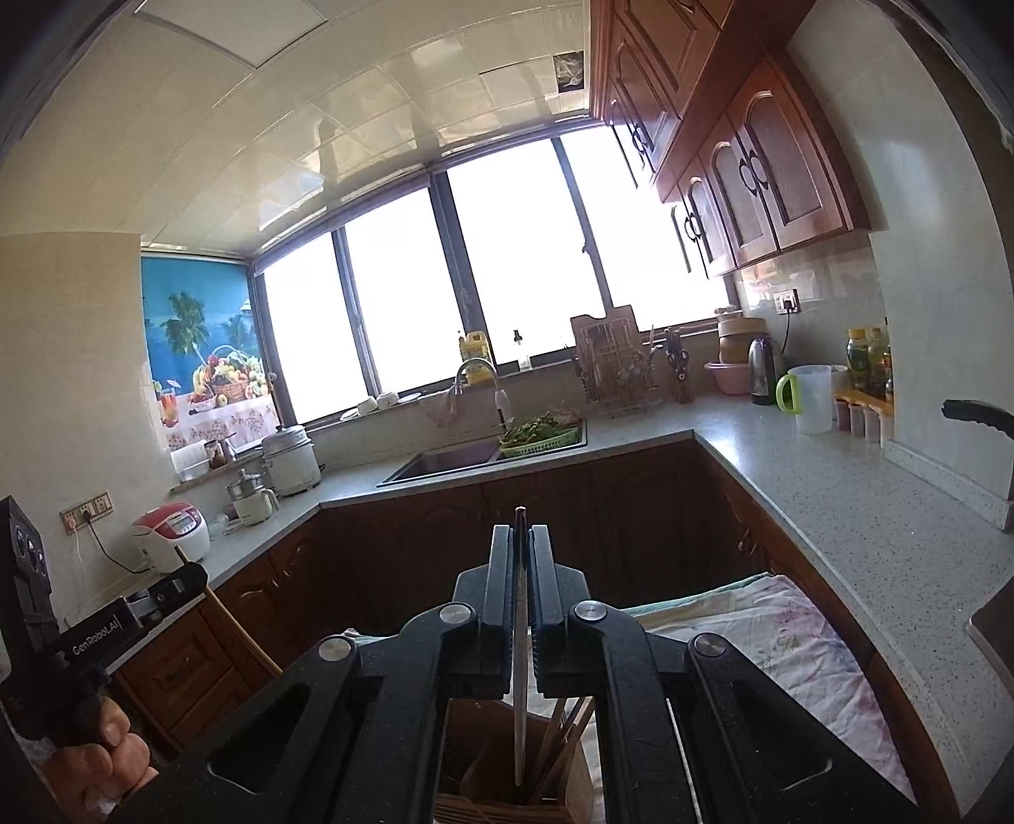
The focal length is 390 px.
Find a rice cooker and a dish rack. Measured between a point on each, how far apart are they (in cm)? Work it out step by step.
Rice cooker: pixel (290, 459), depth ≈ 164.9 cm
Dish rack: pixel (614, 364), depth ≈ 147.7 cm
Difference in the image plane ≈ 151.2 cm
Depth difference = 164.9 − 147.7 = 17.2 cm
Distance = √(difference in the image plane² + depth difference²) = √(151.2² + 17.2²) = 152.2 cm
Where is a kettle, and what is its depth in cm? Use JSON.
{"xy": [765, 359], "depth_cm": 107.4}
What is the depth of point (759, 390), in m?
1.136
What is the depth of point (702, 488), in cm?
113.4
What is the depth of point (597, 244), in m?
1.723
